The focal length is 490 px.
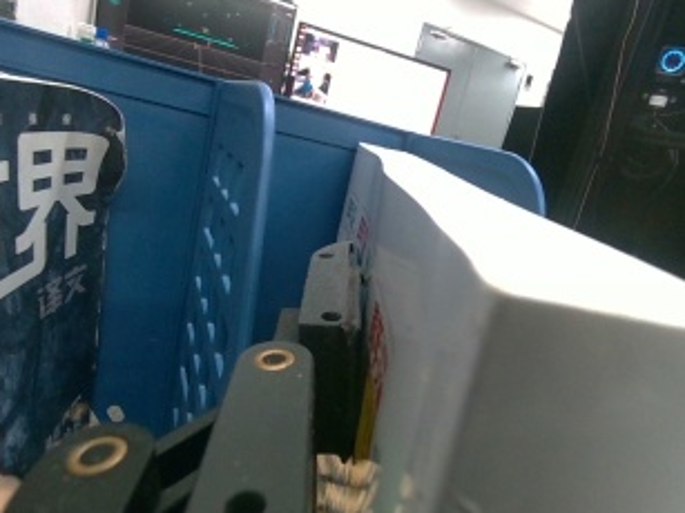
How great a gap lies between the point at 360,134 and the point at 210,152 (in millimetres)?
62

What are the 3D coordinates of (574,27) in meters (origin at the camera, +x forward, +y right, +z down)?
(1.280, 0.624, -0.615)

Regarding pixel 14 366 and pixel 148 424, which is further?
pixel 148 424

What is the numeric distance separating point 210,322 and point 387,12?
5008 millimetres

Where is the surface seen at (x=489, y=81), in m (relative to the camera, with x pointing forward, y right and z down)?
(5.182, 1.593, -1.892)

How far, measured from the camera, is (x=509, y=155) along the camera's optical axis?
6.01 inches

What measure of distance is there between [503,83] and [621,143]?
4.238 m

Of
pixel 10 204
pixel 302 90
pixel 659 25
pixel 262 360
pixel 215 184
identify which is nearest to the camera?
pixel 262 360

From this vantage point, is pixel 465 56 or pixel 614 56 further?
pixel 465 56

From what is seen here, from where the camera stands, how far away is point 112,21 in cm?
148.4

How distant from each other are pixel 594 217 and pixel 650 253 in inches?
7.60

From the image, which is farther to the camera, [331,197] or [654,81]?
[654,81]

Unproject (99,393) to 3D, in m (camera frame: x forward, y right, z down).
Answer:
(0.195, -0.098, 0.055)

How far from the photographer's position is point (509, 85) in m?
5.241

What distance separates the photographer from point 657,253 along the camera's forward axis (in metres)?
1.395

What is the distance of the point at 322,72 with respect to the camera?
5.681 feet

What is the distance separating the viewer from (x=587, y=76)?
1.316 m

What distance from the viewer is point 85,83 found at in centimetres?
15.9

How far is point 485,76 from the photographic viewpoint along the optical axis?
5.153m

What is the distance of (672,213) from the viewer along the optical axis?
1352 millimetres

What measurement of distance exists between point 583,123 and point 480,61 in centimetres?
416.8

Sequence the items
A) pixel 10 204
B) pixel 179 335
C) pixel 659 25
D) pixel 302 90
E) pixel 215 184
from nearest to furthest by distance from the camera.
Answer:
pixel 10 204, pixel 215 184, pixel 179 335, pixel 659 25, pixel 302 90

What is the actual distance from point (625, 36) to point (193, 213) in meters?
1.502
